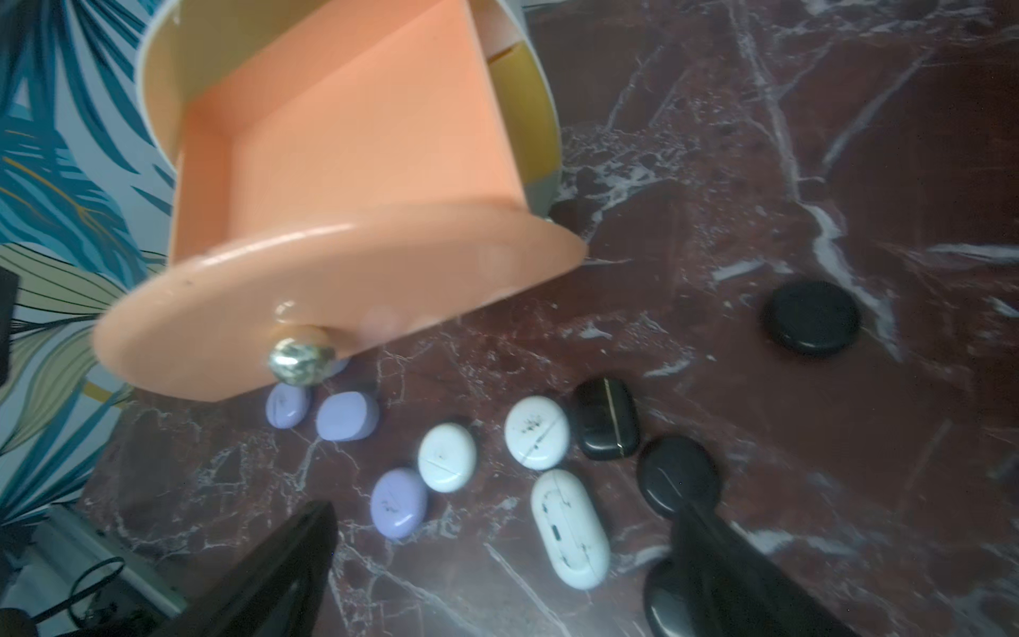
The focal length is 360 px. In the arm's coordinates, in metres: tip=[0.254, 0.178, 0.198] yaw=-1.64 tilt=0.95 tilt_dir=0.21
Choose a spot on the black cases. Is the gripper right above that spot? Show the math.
Black cases: pixel (810, 317)
Spot straight below the gripper: (598, 503)
Gap right in the picture: about 0.147 m
Gap up in the picture: about 0.102 m
Picture right, in the arm's axes = (cos(yaw), sin(yaw)) = (cos(-1.64), sin(-1.64)) = (-0.069, -0.998)
Picture up, in the arm's axes = (-sin(yaw), cos(yaw)) = (0.998, -0.069)
Move = gap right * picture right + gap up * picture up = 0.147 * (-0.069, -0.998) + 0.102 * (0.998, -0.069) = (0.092, -0.154) m
Goal = tip + move = (0.254, 0.178) + (0.092, -0.154) = (0.346, 0.024) m
Length of the move = sqrt(0.092^2 + (-0.154)^2) = 0.179 m
Lined up (within 0.02 m)? 0.179 >= 0.02, so no
